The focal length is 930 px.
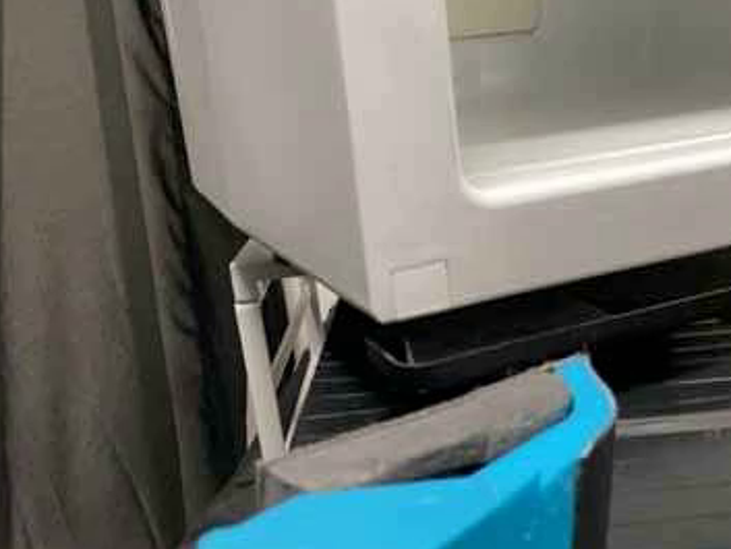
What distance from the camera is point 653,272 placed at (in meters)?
0.339

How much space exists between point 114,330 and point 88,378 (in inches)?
2.26

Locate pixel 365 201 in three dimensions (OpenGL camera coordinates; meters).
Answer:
(0.000, 0.022, -0.284)

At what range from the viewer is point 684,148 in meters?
0.347

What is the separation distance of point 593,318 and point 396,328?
0.069 meters

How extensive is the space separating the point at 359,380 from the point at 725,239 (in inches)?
5.80

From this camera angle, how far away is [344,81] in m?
0.272

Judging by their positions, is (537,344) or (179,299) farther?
(179,299)

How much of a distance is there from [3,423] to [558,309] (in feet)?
2.693

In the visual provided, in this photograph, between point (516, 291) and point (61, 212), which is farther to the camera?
point (61, 212)

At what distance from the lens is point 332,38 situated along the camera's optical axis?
272 mm

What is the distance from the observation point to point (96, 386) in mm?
1039

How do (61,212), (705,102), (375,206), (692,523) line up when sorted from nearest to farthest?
(692,523) → (375,206) → (705,102) → (61,212)

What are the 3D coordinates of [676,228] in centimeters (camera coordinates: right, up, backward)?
(11.2, 1.6, -32.7)

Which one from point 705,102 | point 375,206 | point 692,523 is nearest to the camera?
point 692,523

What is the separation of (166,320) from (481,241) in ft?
2.614

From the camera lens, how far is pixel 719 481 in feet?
0.830

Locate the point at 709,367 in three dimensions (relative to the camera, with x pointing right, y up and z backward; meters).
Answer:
(0.126, -0.034, -0.333)

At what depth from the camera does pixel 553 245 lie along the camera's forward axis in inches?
12.21

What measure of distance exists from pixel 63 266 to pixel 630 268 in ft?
2.566

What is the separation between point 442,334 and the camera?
1.014 ft

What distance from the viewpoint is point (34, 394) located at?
101.4cm

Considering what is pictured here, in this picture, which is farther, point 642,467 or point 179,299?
point 179,299
